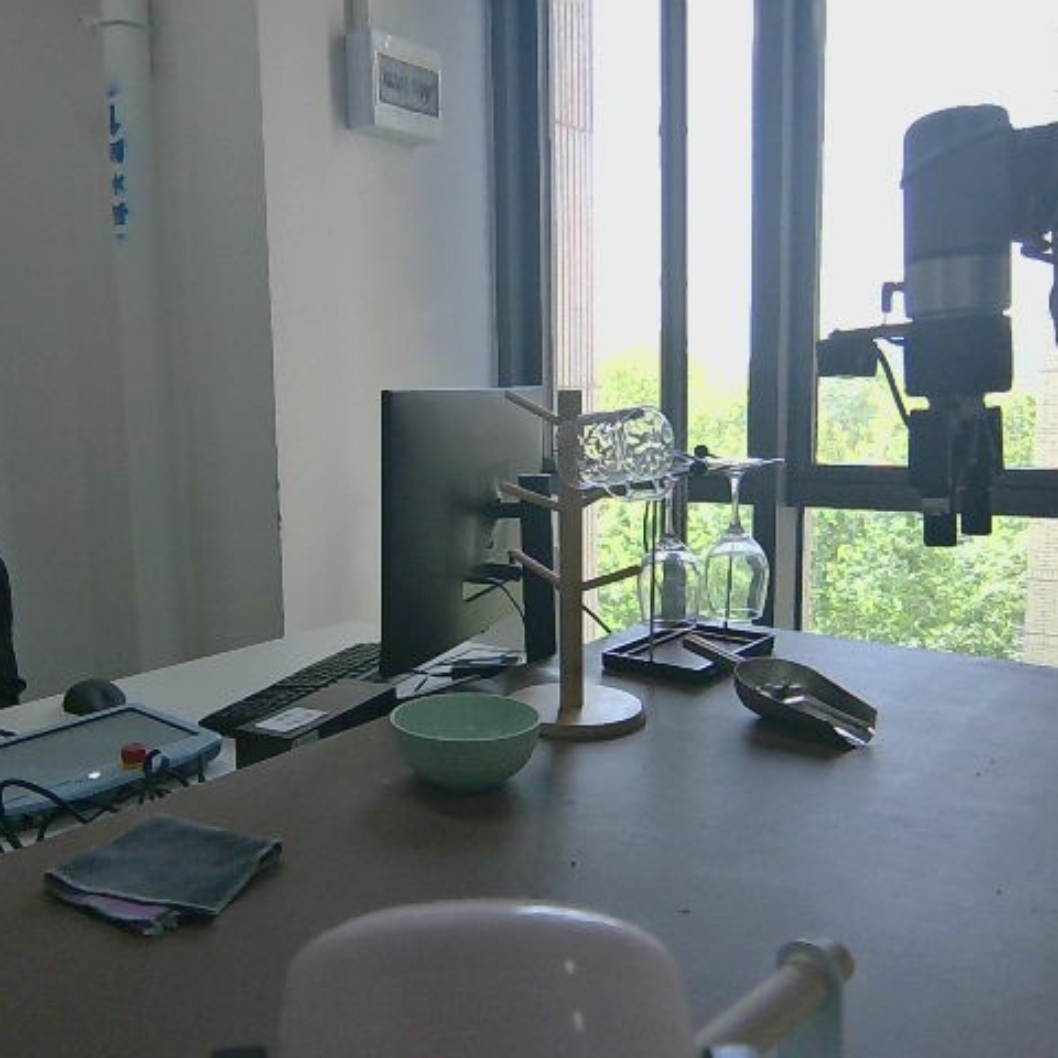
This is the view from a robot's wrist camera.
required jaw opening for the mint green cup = 12cm
